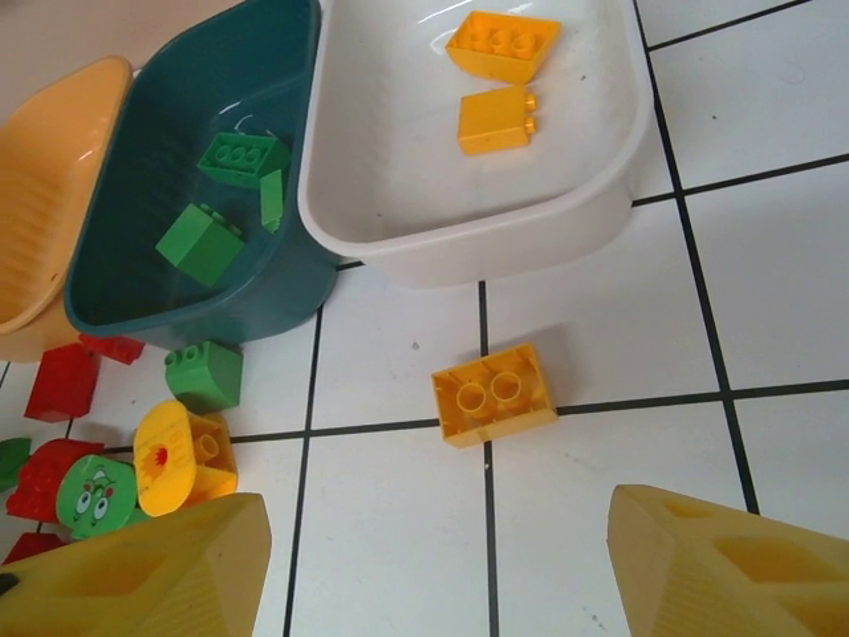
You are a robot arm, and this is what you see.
* **the yellow lego at x=494, y=394 fingertip range:** 135 millimeters.
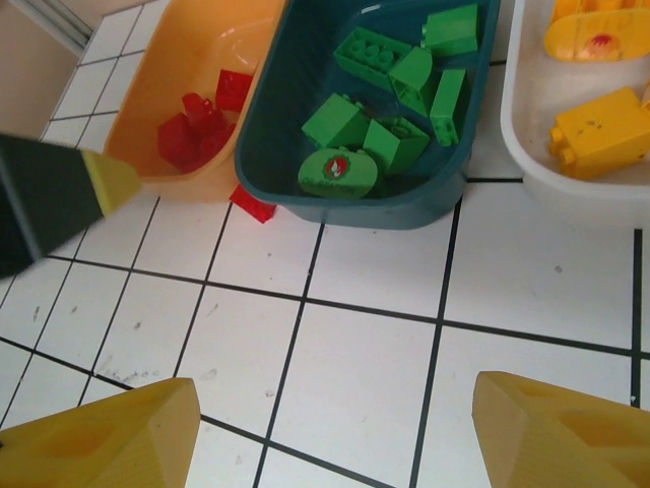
* **the teal tray at x=406, y=208 fingertip range:** 151 millimeters.
